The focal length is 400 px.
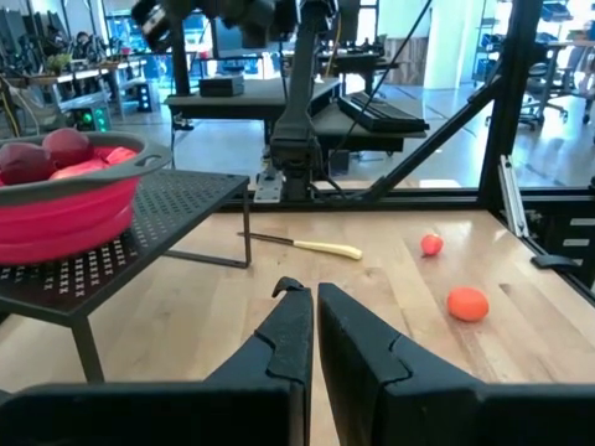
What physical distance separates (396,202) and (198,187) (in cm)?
41.0

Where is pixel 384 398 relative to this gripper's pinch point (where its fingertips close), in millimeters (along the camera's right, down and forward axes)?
(9, 5, -51)

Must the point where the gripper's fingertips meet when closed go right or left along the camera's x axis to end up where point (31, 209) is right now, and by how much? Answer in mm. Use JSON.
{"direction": "left", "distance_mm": 192}

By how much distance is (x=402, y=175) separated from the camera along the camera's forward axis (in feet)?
2.44

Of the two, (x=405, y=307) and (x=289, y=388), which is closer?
(x=289, y=388)

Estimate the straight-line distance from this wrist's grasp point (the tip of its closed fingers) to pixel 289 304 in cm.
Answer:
2.0

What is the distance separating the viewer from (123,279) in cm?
31.3

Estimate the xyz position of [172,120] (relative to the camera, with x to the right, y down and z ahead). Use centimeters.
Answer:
(-39.6, -32.4, 125.1)

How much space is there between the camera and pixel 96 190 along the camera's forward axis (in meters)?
0.30

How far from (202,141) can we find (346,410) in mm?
3934

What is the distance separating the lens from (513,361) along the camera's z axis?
41.5 cm

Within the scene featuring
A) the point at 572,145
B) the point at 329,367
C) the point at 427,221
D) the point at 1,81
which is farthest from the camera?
the point at 572,145

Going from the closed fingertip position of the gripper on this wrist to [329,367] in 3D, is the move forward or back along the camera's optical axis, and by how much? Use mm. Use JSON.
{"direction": "back", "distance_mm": 19}

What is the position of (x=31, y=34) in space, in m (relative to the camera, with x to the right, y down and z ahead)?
(-2.576, -1.832, 3.718)

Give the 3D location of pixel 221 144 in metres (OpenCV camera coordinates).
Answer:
(-0.711, -0.728, 3.698)

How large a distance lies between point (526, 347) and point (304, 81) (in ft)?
1.76

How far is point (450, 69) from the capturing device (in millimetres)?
4967

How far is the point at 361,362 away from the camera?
0.07 m

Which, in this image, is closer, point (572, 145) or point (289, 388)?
point (289, 388)

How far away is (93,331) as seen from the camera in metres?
0.45

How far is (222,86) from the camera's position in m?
1.19

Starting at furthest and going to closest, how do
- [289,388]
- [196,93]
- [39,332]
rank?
[196,93], [39,332], [289,388]

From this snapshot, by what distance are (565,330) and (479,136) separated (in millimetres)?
3845

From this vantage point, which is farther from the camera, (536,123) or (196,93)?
(536,123)

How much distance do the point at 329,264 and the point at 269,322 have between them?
0.52 meters

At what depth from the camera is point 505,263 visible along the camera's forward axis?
0.59 m
